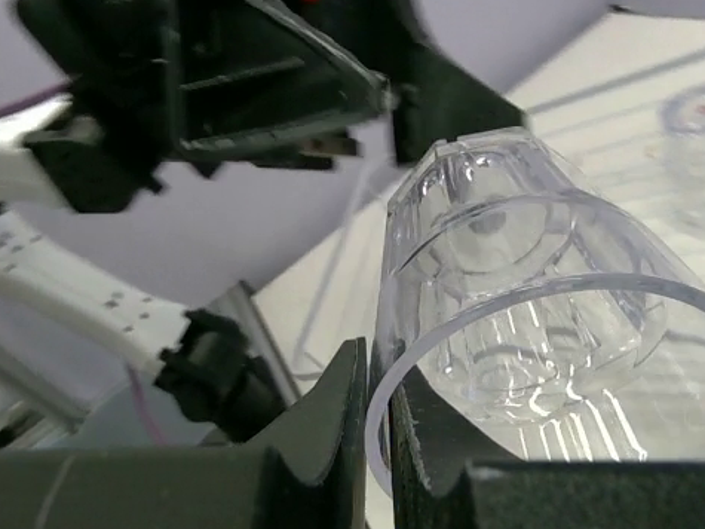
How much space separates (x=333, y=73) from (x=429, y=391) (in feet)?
0.409

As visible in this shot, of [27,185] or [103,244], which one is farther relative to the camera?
[103,244]

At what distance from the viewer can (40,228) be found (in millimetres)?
746

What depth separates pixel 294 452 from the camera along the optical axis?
3.18 inches

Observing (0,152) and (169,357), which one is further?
(169,357)

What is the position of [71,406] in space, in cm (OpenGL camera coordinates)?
(-39.4, -20.0, -83.5)

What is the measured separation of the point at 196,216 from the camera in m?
0.813

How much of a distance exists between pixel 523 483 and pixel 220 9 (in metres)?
0.225

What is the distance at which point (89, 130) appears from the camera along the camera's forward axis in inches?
13.04

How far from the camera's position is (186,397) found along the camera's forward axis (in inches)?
21.80

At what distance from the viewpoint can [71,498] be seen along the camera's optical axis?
0.108 ft

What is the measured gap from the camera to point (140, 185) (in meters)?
0.349

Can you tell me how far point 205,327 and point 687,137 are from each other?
45.4cm

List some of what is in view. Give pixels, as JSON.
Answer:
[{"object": "clear tumbler", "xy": [536, 280]}]

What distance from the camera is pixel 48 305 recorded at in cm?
52.6

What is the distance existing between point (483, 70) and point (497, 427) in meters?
0.808

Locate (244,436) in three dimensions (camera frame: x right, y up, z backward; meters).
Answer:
(-0.110, -0.175, -0.602)

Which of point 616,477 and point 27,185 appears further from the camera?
point 27,185
